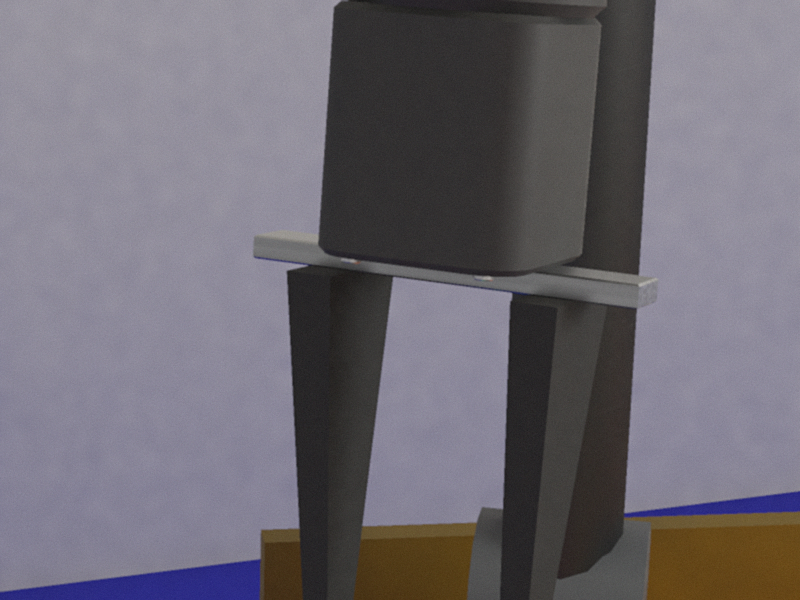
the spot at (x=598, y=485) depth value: 1.0 metres
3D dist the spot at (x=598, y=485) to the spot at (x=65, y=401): 2.5 metres
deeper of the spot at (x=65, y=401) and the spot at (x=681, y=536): the spot at (x=65, y=401)
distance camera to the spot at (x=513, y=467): 0.5 metres
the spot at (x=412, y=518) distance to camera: 3.7 metres
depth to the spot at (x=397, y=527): 1.2 metres
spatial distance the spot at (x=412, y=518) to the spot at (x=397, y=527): 2.5 metres
